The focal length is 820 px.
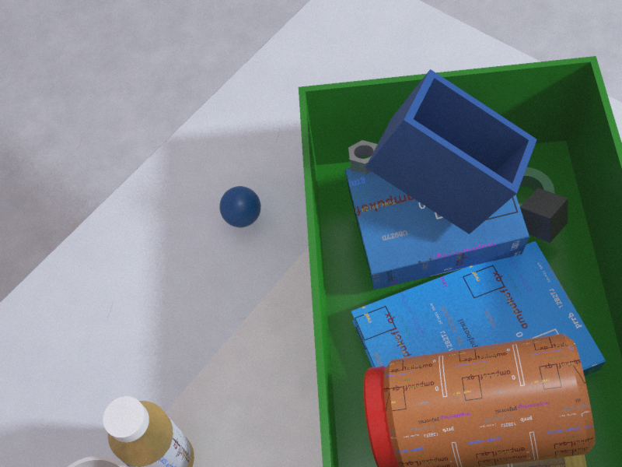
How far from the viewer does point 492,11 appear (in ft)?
6.220

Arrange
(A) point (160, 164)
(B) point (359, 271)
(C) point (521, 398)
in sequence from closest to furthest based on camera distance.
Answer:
(C) point (521, 398) < (B) point (359, 271) < (A) point (160, 164)

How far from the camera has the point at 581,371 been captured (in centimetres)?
54.5

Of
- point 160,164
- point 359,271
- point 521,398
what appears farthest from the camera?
point 160,164

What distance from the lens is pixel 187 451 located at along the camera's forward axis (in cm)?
67.0

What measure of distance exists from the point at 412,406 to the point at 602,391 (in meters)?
0.215

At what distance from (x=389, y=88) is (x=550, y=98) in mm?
153

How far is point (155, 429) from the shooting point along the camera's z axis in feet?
1.973

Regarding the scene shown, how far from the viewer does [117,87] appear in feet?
6.190

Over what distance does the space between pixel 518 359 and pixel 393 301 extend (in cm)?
17.5

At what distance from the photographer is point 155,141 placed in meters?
1.802

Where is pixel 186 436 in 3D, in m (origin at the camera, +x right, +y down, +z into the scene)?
(-0.107, 0.174, 0.702)

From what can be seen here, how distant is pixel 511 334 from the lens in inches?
27.29

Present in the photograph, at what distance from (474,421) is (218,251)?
329 millimetres

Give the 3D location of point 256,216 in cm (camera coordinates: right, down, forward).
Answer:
(-5.2, -1.6, 77.8)

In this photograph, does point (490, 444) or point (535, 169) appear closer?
point (490, 444)

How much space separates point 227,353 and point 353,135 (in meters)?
0.237

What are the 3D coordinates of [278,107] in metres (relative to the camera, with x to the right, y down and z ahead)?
(-0.034, -0.133, 0.864)

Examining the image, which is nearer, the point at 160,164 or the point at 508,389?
the point at 508,389

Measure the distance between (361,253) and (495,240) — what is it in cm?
13.7

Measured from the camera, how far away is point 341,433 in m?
0.688

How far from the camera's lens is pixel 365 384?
585 mm

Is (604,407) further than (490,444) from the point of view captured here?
Yes
